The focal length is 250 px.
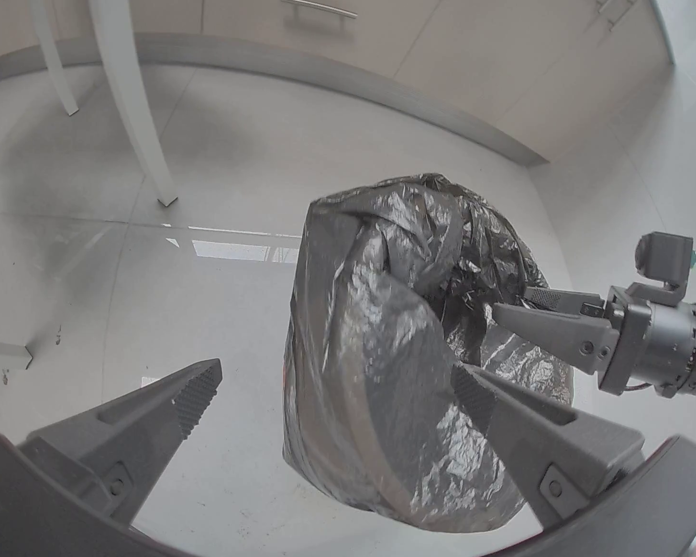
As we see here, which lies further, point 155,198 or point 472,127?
point 472,127

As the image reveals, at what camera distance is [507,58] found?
403 millimetres

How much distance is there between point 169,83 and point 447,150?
0.773 metres

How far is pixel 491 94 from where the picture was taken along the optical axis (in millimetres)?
516

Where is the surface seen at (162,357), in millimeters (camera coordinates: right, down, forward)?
(-239, 111, 271)

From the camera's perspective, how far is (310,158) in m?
0.456

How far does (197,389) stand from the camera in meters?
0.079

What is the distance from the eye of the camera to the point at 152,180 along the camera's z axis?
0.261 meters

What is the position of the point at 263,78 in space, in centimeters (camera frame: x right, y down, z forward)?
(-20.8, -50.0, 47.9)

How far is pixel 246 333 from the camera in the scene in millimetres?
326

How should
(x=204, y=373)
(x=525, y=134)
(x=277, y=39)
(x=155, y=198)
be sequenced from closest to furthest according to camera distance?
1. (x=204, y=373)
2. (x=155, y=198)
3. (x=277, y=39)
4. (x=525, y=134)

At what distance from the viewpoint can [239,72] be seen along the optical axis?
0.458 m

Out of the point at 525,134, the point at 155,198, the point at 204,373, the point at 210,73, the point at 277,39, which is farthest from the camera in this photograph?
the point at 525,134

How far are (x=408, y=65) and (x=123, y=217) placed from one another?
0.664m

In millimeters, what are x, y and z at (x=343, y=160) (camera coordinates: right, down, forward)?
(-8, -248, 487)

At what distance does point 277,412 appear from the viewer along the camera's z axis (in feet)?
1.016

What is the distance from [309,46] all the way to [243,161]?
0.303 m

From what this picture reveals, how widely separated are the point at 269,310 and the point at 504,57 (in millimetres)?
765

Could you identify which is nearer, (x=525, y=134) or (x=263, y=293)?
(x=263, y=293)

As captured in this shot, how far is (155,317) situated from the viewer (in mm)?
280

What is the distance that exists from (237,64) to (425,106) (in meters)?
0.546

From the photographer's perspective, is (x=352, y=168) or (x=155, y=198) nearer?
(x=155, y=198)

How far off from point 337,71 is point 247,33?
0.799 ft
